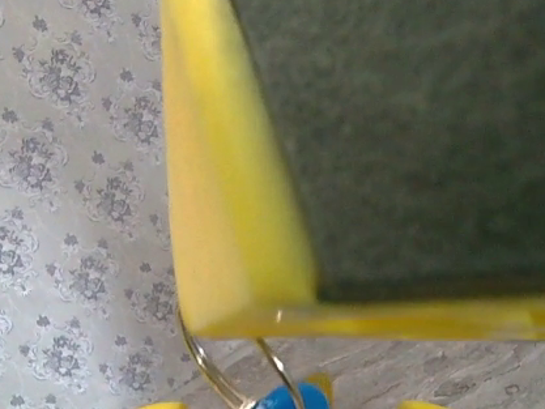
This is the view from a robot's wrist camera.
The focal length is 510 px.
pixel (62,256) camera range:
52.1cm.
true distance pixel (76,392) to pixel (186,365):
12.8cm.
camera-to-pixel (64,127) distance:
50.6cm.
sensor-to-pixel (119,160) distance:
53.8cm.
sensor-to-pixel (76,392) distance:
54.7cm.
